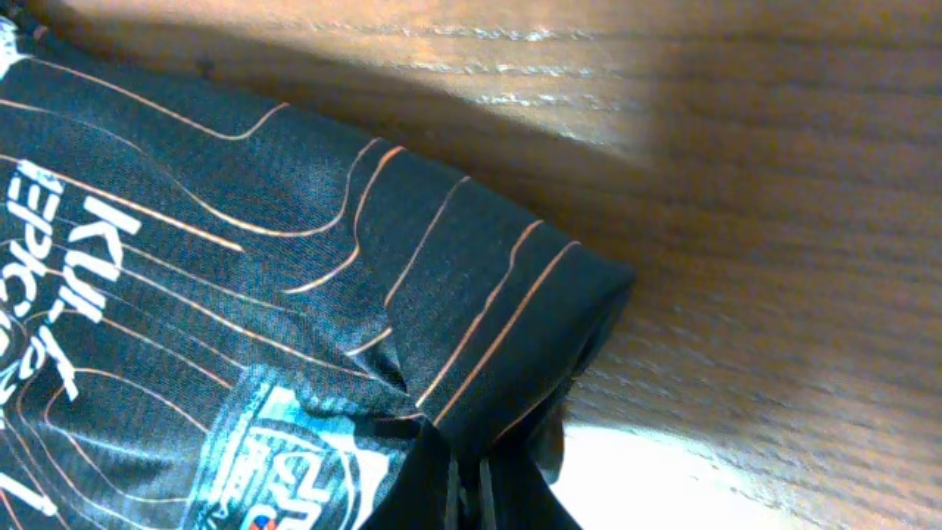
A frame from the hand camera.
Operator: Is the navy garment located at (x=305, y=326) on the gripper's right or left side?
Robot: left
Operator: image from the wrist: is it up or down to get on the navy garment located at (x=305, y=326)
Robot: up
